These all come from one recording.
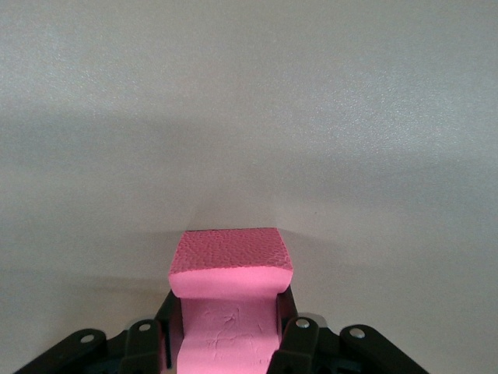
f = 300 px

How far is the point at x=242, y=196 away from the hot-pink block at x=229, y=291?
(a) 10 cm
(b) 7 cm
(b) 7 cm
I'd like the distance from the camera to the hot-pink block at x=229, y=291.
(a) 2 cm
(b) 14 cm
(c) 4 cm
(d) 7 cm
(b) 14 cm
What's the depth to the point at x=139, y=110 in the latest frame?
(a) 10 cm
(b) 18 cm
(b) 18 cm
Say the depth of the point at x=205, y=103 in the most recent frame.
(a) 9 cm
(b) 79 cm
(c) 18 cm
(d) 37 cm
(c) 18 cm
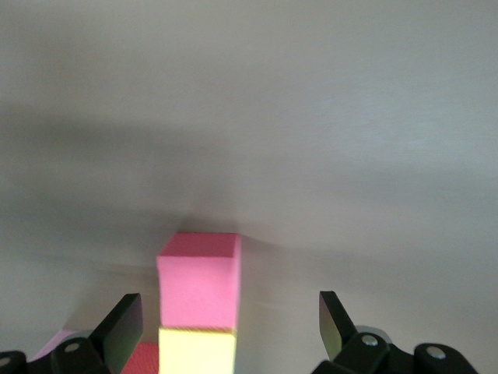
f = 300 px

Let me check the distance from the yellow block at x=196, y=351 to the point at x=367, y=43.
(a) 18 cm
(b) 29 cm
(b) 29 cm
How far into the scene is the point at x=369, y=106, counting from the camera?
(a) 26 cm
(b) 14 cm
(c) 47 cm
(a) 26 cm
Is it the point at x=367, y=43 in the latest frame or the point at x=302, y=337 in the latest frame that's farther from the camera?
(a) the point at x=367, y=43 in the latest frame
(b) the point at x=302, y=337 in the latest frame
(b) the point at x=302, y=337 in the latest frame
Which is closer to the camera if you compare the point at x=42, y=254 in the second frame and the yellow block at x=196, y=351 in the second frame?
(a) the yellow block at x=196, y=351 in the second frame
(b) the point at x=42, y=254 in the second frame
(a) the yellow block at x=196, y=351 in the second frame
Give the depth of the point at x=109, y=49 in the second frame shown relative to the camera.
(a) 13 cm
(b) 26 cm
(b) 26 cm
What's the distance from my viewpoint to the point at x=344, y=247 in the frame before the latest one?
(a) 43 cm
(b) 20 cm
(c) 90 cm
(b) 20 cm
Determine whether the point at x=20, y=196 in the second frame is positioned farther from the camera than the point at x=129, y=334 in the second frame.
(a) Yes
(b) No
(a) Yes
